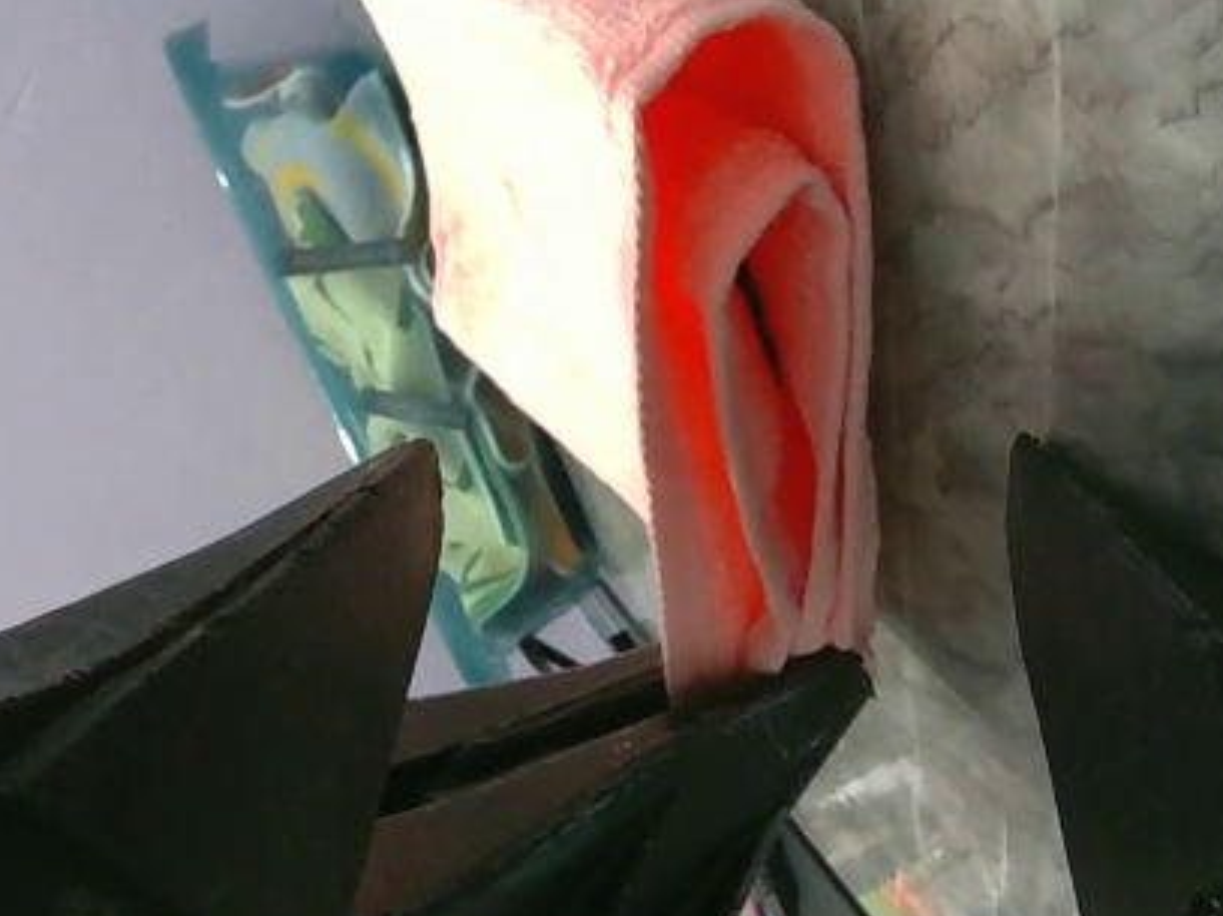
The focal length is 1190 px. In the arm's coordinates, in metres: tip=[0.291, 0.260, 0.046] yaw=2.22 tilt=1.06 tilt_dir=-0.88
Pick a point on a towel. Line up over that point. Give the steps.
Towel: pixel (635, 118)
Where the gripper would land: (948, 362)
Error right in the image ~ -0.027 m
Error up in the image ~ 0.036 m
Image right, in the arm's axes = (cos(yaw), sin(yaw)) = (cos(2.22), sin(2.22)) = (-0.605, 0.797)
Image up, in the arm's axes = (-sin(yaw), cos(yaw)) = (-0.797, -0.605)
Move = error right * image right + error up * image up = -0.027 * (-0.605, 0.797) + 0.036 * (-0.797, -0.605) = (-0.012, -0.043) m
New position = tip + move = (0.291, 0.260) + (-0.012, -0.043) = (0.279, 0.217) m
Length of the move = sqrt((-0.012)**2 + (-0.043)**2) = 0.045 m
Lined up already (within 0.02 m)? 0.045 >= 0.02, so no
